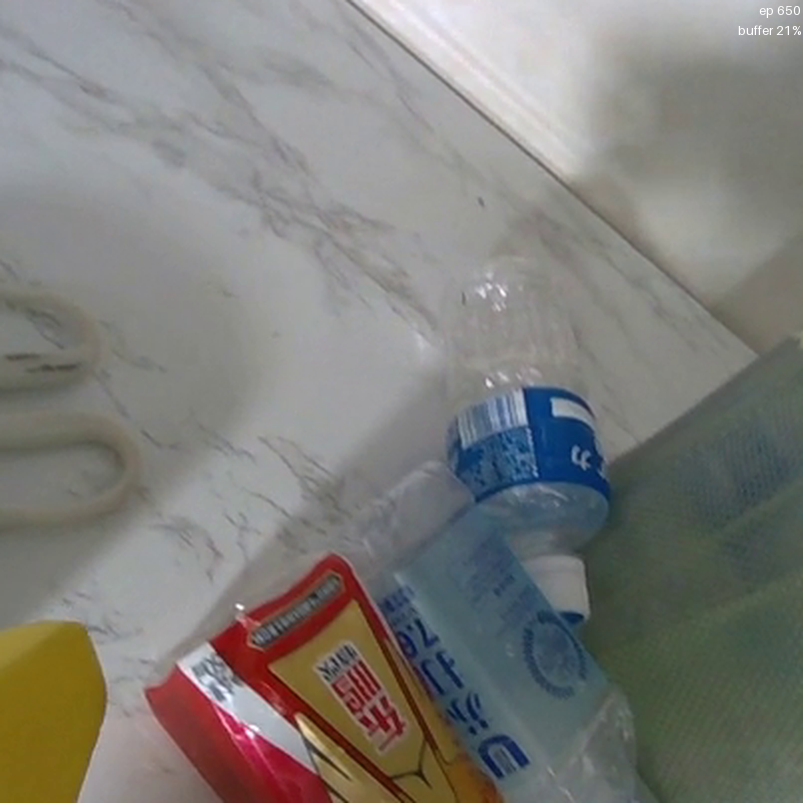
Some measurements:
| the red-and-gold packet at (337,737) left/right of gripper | left |
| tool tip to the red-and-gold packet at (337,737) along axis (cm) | 6 |
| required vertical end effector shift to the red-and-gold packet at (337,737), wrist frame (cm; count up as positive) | -9 |
